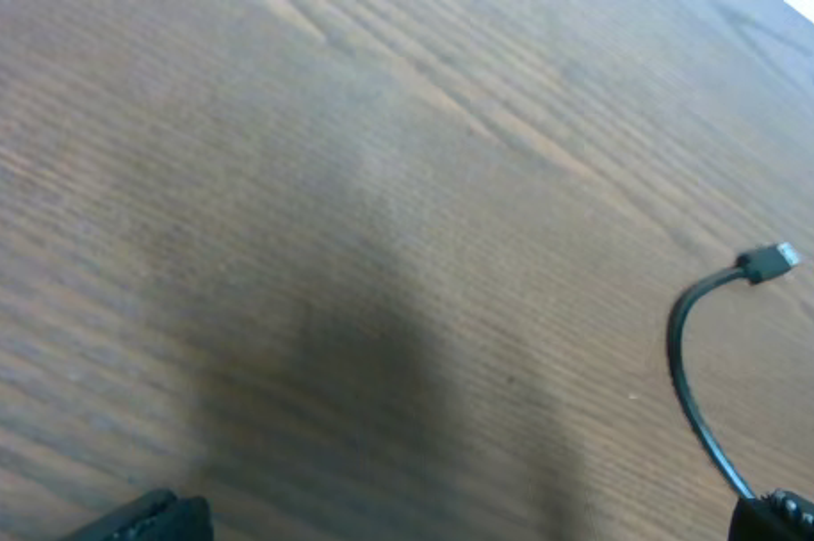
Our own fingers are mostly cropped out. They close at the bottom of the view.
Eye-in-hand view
* **hand lateral shift for the black USB plug at x=765, y=264:** Right: 13.6 cm.
